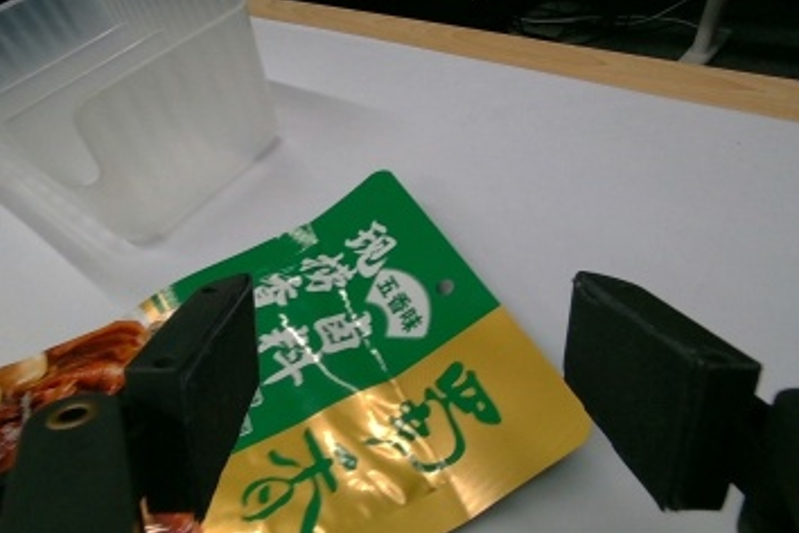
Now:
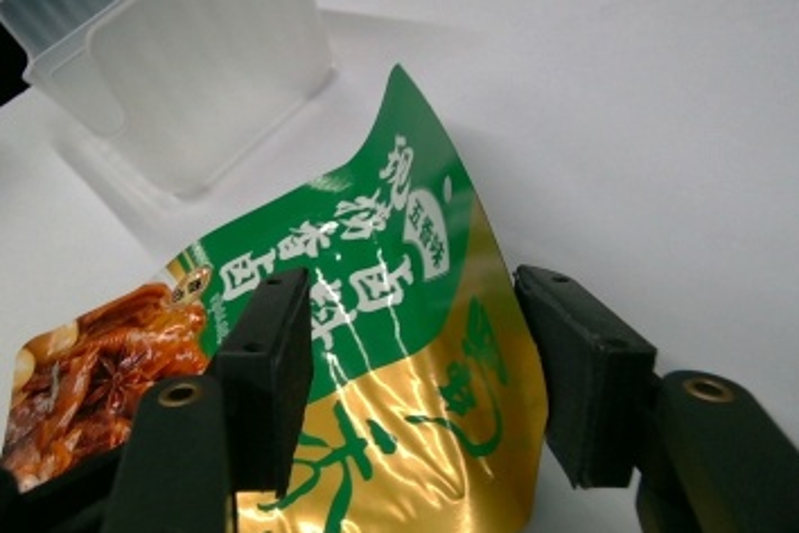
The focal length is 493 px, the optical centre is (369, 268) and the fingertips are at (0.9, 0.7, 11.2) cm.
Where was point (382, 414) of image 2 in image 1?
[345, 438]
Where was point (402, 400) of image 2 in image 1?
[362, 427]
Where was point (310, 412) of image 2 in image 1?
[283, 438]
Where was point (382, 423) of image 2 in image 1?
[345, 445]
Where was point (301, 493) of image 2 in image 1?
[279, 505]
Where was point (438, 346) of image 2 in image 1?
[397, 385]
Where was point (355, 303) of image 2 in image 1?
[320, 346]
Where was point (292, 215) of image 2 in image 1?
[260, 267]
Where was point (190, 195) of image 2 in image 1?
[146, 242]
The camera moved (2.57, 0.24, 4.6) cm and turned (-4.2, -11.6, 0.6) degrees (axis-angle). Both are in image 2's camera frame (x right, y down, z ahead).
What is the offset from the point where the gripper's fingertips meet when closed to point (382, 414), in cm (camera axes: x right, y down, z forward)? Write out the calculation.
Same point in image 1: (345, 438)
Lens distortion: small
With the camera's turn undone = (345, 438) rotated by (4.2, 11.6, -0.6) degrees = (446, 400)
Parallax in x = 446 - 382 = 64 px
Pixels from centre = 446 - 369 = 77 px
Depth = (focal length × move right - pixels from centre × move ahead) / parallax = (493 × 2.57 - 77 × 4.6) / 64 = (1267.01 - 354.2) / 64 = 912.81 / 64 = 14.3 cm
Right of the camera = (x - centre x) × depth / focal length = (382 - 369) × 14.3 / 493 = 0.4 cm
Down from the camera = (y - centre y) × depth / focal length = (414 - 268) × 14.3 / 493 = 4.2 cm
From the fingertips = (right, down, depth) - fingertips = (0.4, 4.2, 14.3) - (0.9, 0.7, 11.2) = (-0.5, 3.5, 3.1) cm
Between the fingers? no
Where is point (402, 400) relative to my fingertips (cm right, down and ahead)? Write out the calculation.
Same point in image 1: (362, 427)
Lens distortion: small
With the camera's turn undone = (362, 427) rotated by (4.2, 11.6, -0.6) degrees = (464, 390)
Parallax in x = 464 - 402 = 62 px
Pixels from centre = 464 - 369 = 95 px
Depth = (focal length × move right - pixels from centre × move ahead) / parallax = (493 × 2.57 - 95 × 4.6) / 62 = (1267.01 - 437) / 62 = 830.01 / 62 = 13.4 cm
Right of the camera = (x - centre x) × depth / focal length = (402 - 369) × 13.4 / 493 = 0.9 cm
Down from the camera = (y - centre y) × depth / focal length = (400 - 268) × 13.4 / 493 = 3.6 cm
From the fingertips = (right, down, depth) - fingertips = (0.9, 3.6, 13.4) - (0.9, 0.7, 11.2) = (0.0, 2.9, 2.2) cm
Between the fingers? no
